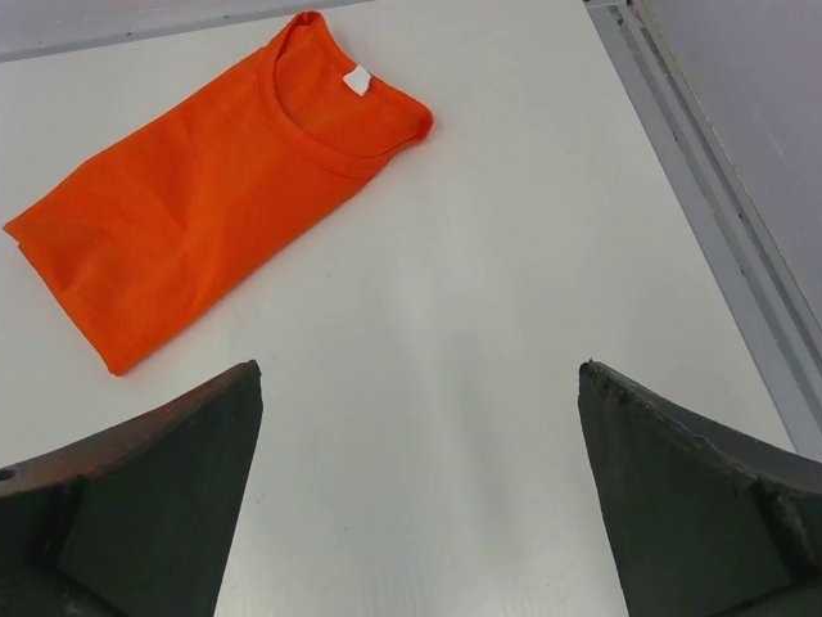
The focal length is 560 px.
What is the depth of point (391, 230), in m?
0.404
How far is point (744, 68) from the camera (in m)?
0.434
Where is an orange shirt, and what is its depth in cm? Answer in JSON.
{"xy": [171, 215], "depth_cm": 39.7}
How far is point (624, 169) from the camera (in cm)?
42.1
